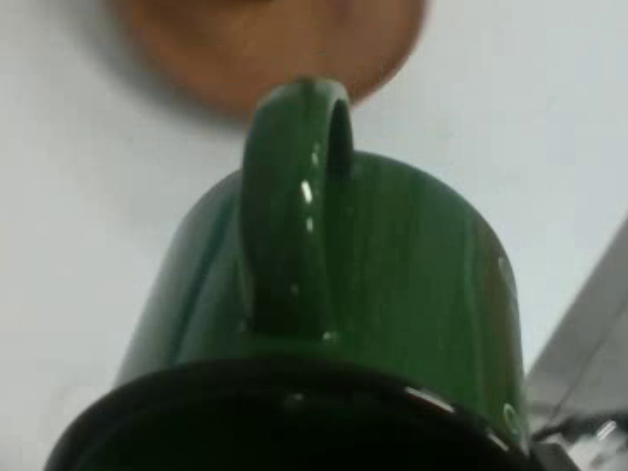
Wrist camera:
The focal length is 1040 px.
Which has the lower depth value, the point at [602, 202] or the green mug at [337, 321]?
The green mug at [337, 321]
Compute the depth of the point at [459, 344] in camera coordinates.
15.0 cm
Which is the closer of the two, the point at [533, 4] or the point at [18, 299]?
The point at [18, 299]
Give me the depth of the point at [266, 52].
47.0 cm
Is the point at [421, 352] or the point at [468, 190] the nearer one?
The point at [421, 352]
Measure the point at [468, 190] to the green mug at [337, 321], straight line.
34.0 cm
